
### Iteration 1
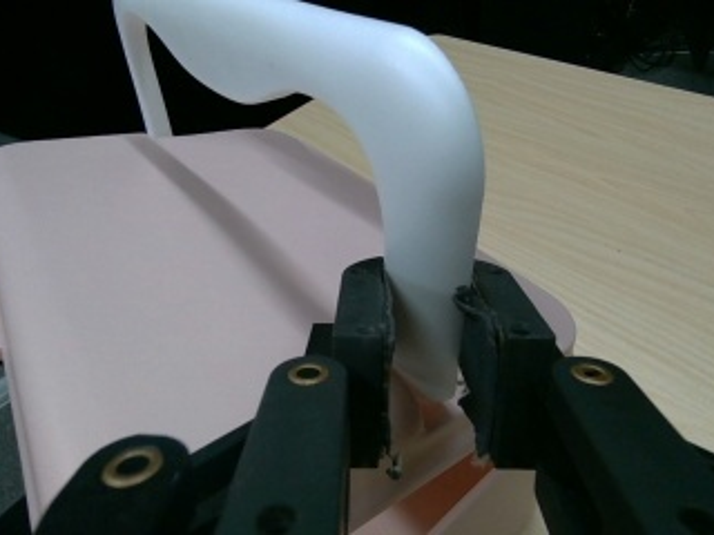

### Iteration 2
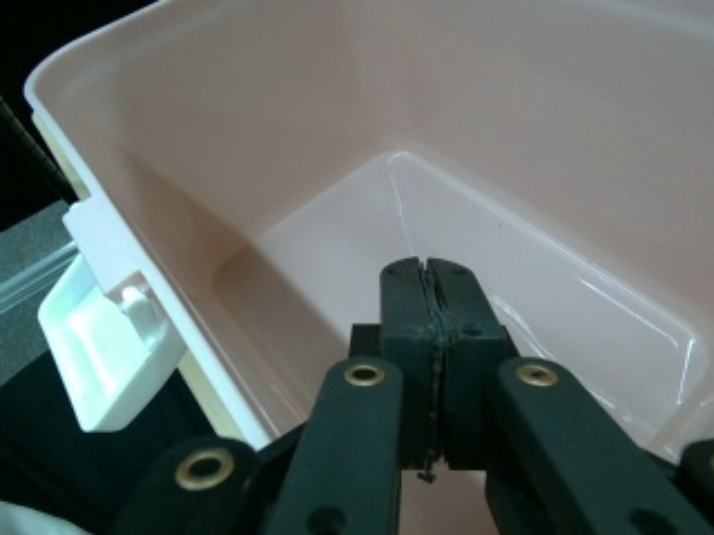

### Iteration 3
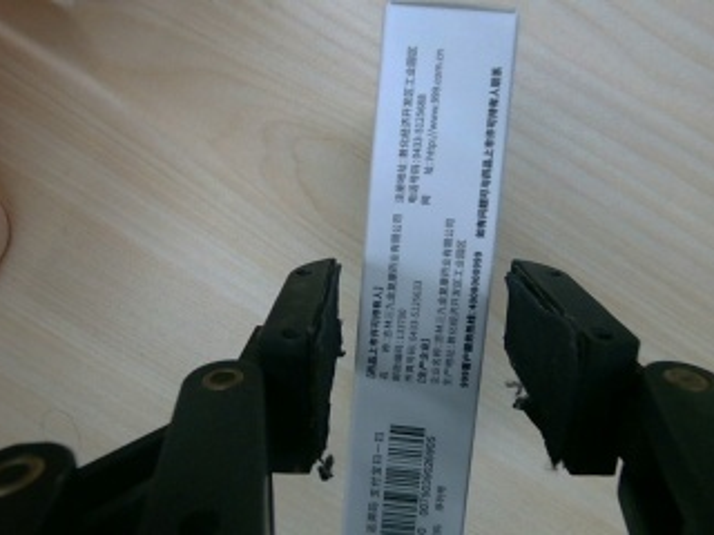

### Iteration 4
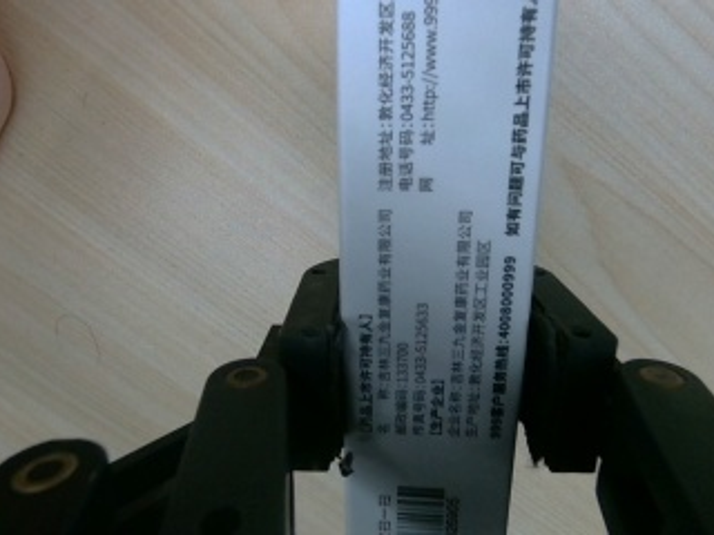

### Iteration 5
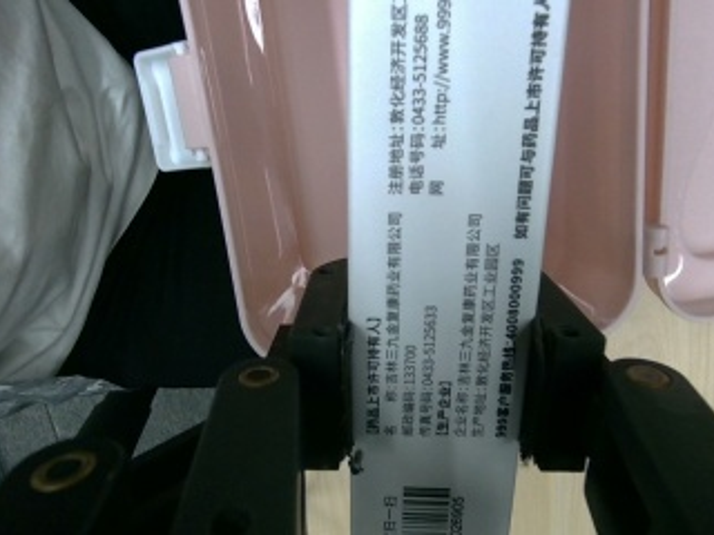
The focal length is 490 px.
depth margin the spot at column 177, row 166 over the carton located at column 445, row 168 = 12.8 centimetres
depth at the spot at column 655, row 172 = 18.6 centimetres
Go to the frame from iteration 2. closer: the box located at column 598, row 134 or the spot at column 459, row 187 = The box located at column 598, row 134
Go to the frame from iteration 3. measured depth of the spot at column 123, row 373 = 21.3 centimetres
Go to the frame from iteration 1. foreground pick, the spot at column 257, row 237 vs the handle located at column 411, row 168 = The handle located at column 411, row 168
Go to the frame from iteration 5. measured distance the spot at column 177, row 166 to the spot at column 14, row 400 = 32.1 centimetres
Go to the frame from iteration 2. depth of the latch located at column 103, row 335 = 12.4 centimetres
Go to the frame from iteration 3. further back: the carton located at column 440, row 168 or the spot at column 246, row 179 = The spot at column 246, row 179
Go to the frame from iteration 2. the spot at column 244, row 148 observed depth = 23.7 centimetres
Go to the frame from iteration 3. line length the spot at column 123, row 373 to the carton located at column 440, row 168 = 17.4 centimetres
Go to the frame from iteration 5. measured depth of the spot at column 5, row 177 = 28.2 centimetres
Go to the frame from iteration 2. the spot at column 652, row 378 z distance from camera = 18.4 centimetres
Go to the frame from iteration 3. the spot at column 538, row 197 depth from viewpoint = 19.5 centimetres
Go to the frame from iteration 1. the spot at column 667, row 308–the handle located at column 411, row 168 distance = 31.7 centimetres
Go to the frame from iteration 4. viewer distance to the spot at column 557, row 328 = 7.6 centimetres
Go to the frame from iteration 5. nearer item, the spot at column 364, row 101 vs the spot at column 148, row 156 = The spot at column 364, row 101
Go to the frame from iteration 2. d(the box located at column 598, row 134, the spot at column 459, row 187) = 9.7 centimetres
